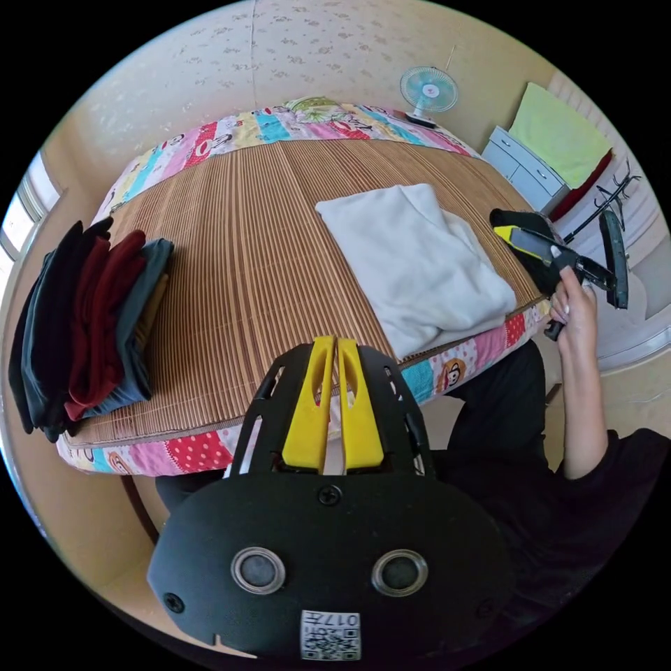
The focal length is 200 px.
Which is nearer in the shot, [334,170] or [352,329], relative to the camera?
[352,329]

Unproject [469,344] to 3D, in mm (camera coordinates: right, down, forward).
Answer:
(242, 6, 314)

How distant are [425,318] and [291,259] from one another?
0.24 m

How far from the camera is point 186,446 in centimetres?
22.1

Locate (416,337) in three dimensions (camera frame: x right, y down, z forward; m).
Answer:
(0.117, -0.006, 0.279)

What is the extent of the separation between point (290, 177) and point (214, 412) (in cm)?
54.2

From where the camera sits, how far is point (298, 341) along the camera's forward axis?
27.6cm

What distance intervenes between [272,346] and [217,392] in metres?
0.10

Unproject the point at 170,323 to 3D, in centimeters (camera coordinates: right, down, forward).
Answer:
(-28.7, -3.1, 26.6)

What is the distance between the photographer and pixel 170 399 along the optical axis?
23.4 centimetres

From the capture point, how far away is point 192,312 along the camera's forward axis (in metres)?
0.27

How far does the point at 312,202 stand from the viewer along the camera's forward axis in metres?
0.36

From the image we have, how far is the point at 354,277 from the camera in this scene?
31.6 centimetres

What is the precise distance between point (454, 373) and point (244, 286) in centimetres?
38.7

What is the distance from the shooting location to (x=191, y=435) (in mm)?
223

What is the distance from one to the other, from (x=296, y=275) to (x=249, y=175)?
38.9cm

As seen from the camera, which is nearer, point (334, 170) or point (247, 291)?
point (247, 291)

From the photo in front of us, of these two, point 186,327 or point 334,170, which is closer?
point 186,327

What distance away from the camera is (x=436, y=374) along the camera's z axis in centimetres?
29.8

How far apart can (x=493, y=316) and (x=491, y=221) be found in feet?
1.27

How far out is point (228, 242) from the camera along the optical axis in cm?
31.8
